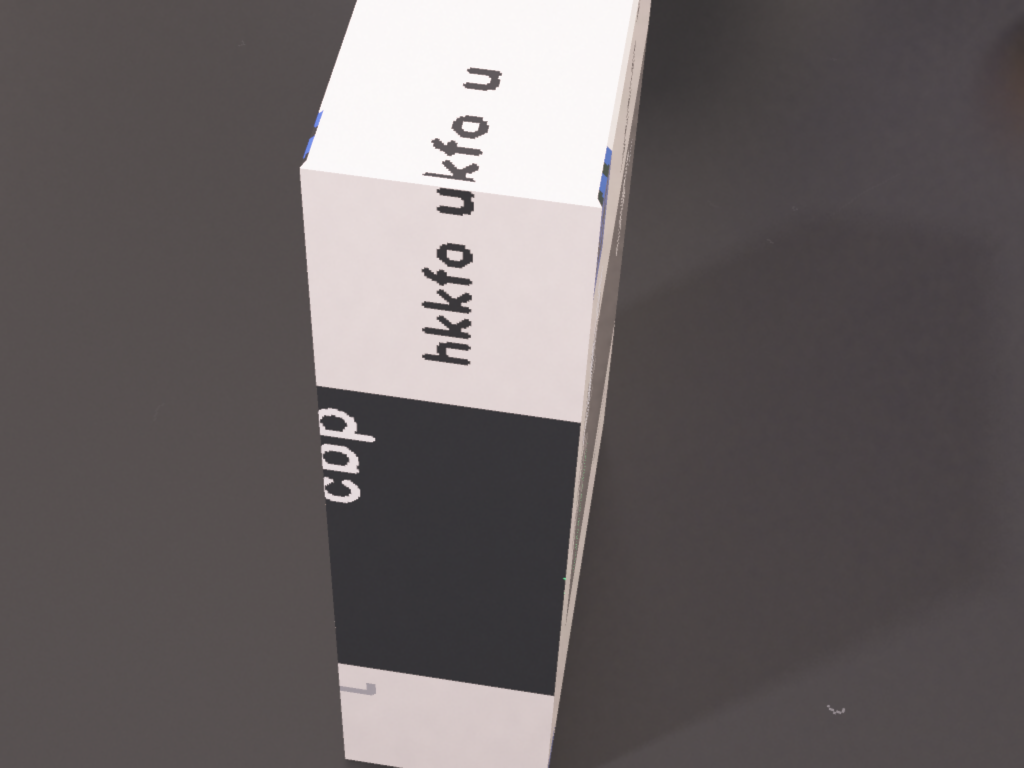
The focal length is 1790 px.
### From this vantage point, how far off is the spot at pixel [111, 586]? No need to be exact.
The spot at pixel [111, 586] lies at roughly 384 millimetres from the camera.

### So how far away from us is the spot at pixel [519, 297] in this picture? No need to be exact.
The camera sees the spot at pixel [519, 297] at a depth of 249 millimetres.

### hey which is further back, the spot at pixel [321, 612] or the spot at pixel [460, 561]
Between the spot at pixel [460, 561] and the spot at pixel [321, 612], the one that lies farther from the camera is the spot at pixel [321, 612].

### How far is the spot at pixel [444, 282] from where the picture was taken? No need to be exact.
The spot at pixel [444, 282] lies at roughly 249 millimetres from the camera.

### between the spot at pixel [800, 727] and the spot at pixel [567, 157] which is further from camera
Comparing how far the spot at pixel [800, 727] and the spot at pixel [567, 157] are from the camera, the farther is the spot at pixel [800, 727].

